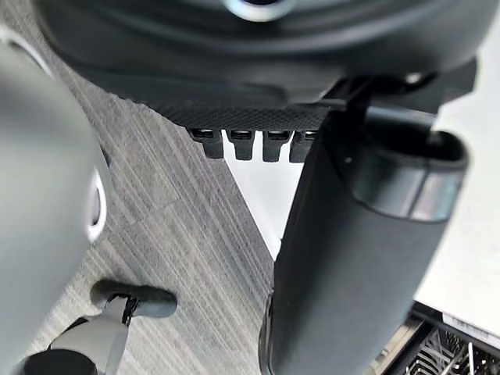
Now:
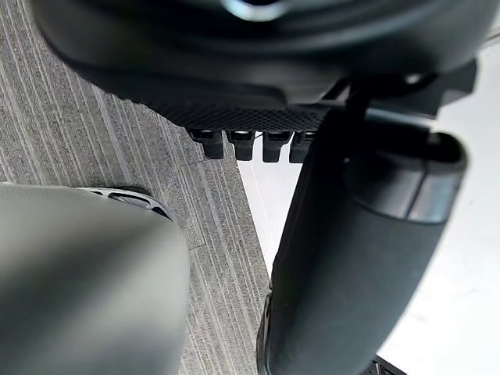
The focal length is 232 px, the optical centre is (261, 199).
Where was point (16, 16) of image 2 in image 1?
out of view
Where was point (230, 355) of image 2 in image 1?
[229, 299]
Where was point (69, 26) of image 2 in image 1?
on the gripper
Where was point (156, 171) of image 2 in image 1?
[104, 125]
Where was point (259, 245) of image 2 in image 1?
[240, 191]
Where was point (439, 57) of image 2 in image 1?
on the gripper
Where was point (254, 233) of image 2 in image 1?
[232, 180]
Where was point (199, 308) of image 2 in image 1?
[188, 261]
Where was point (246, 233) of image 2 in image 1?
[223, 181]
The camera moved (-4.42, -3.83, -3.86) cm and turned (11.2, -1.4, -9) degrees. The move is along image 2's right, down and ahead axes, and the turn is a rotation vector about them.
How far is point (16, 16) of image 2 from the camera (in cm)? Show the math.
In image 1: out of view, so can't triangulate
Estimated depth ≈ 43.2 cm
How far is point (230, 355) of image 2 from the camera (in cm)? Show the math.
In image 1: (229, 299)
Lens distortion: small
With the camera's turn undone = (229, 299) rotated by (-11.2, 1.4, 9) degrees = (211, 351)
Disparity in x = 211 - 230 = -19 px
Pixels from centre = 211 - 261 = -50 px
Depth = (focal length · move right - pixels from centre · move ahead) / disparity = (232 · (-4.42) - (-50) · (-3.86)) / (-19) = (-1025.44 - 193) / (-19) = -1218.44 / (-19) = 64.1 cm
